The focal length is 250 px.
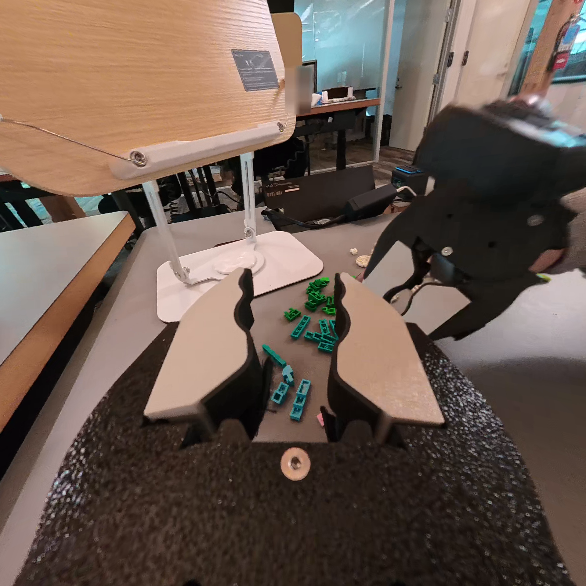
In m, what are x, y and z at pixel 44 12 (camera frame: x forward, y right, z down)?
(0.165, -0.167, -0.188)

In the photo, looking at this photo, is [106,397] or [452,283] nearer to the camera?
[106,397]

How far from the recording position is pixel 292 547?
39 mm

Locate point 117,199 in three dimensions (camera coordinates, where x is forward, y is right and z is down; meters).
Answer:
(0.503, -0.360, -0.191)

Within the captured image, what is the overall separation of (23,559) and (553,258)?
0.367 m

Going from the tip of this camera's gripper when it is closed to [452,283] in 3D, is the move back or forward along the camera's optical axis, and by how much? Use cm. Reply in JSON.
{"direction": "forward", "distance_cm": 2.3}

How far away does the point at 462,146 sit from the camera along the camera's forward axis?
0.086 m

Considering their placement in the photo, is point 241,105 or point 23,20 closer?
point 23,20

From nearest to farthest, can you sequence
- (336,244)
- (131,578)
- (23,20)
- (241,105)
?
(131,578), (23,20), (241,105), (336,244)

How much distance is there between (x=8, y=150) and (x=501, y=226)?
30.5cm

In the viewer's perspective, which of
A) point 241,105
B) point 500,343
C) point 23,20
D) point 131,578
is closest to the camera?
point 131,578

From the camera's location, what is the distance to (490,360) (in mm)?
211

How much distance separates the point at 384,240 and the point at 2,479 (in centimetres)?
32.6

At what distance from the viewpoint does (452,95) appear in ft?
11.832

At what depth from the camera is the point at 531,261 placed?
13.4 cm

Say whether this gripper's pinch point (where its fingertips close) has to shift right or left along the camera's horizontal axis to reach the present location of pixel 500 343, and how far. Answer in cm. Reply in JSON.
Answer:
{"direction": "right", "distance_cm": 18.9}

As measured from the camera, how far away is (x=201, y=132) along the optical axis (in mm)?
254

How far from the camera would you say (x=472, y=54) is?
3447 millimetres

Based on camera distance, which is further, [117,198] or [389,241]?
[117,198]

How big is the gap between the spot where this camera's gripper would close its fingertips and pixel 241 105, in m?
0.262

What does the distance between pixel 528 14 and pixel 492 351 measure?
5.800m

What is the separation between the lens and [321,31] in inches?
116.09

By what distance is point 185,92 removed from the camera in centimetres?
23.9

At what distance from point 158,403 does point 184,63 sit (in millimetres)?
312

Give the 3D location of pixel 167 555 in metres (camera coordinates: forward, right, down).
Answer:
(0.038, -0.020, 0.041)

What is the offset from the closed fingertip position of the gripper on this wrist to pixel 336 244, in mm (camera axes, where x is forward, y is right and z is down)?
(259, 71, -70)

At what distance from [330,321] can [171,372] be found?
199mm
